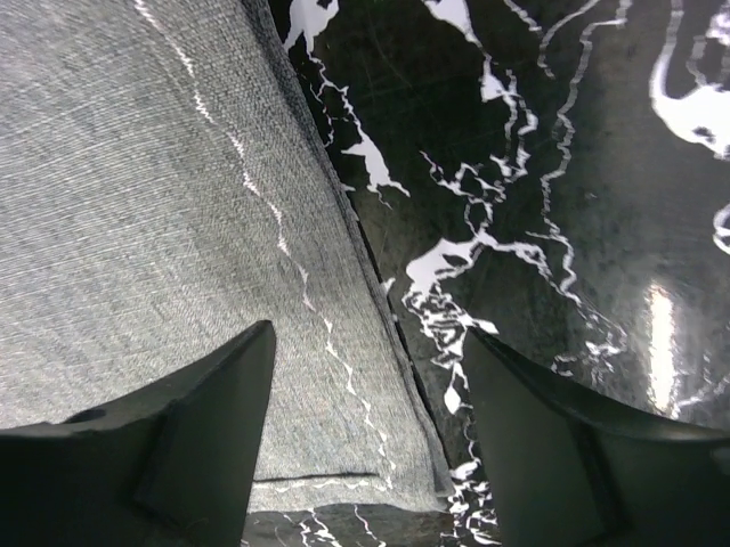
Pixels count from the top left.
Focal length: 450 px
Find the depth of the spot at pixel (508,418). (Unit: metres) I'd estimate 0.098 metres.
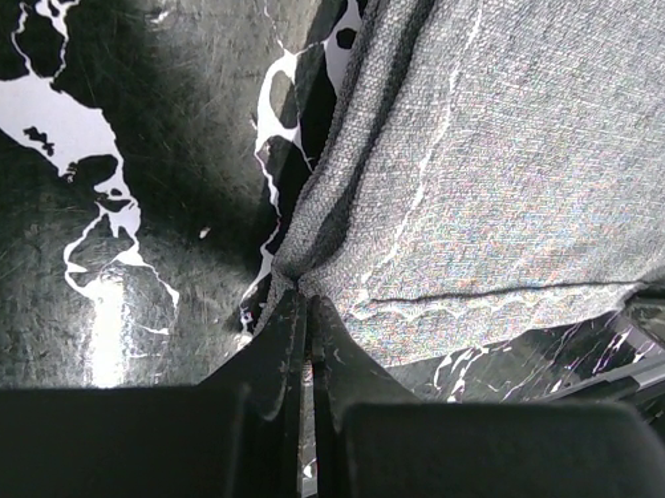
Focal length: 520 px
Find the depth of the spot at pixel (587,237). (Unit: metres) I'd estimate 0.218 metres.
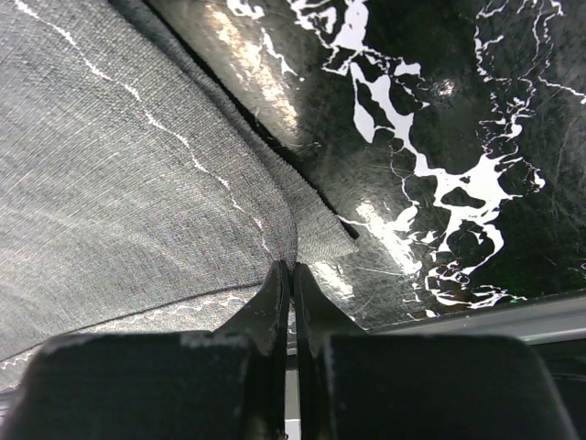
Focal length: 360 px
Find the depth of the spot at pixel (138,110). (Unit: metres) I'd estimate 0.134 metres.
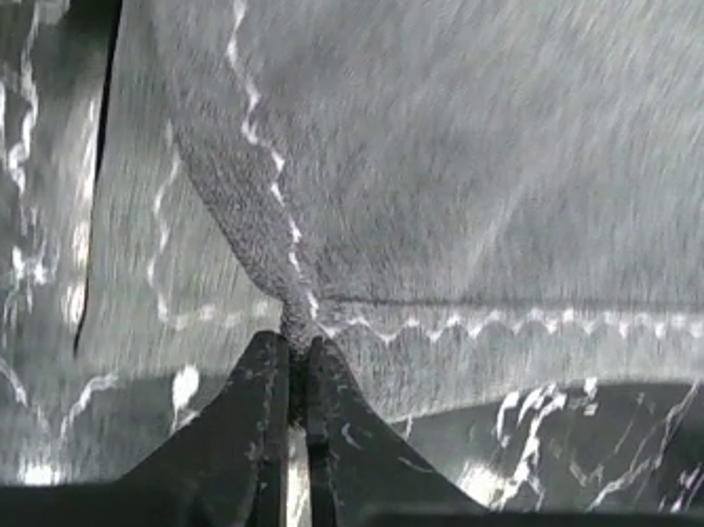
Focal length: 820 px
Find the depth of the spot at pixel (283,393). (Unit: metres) I'd estimate 0.111 metres.
